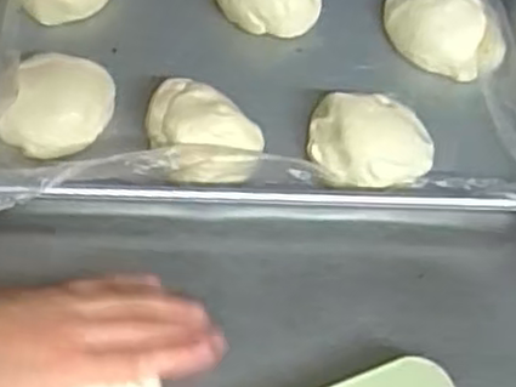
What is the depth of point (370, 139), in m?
0.54
